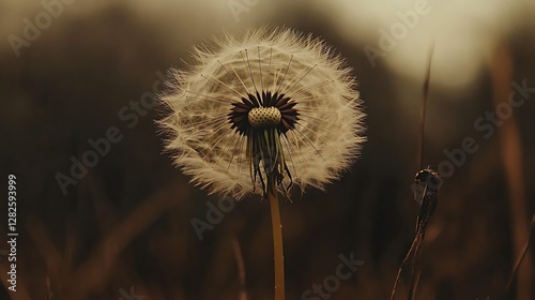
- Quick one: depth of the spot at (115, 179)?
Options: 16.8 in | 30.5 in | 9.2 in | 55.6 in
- 9.2 in
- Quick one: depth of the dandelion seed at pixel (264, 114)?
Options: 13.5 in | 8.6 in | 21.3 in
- 8.6 in
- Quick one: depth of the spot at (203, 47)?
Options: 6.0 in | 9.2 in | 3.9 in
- 9.2 in
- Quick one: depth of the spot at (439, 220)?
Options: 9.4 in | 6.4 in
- 9.4 in
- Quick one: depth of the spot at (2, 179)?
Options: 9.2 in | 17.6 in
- 9.2 in
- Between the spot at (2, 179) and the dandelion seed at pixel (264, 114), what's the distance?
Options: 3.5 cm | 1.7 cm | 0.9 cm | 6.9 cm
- 6.9 cm
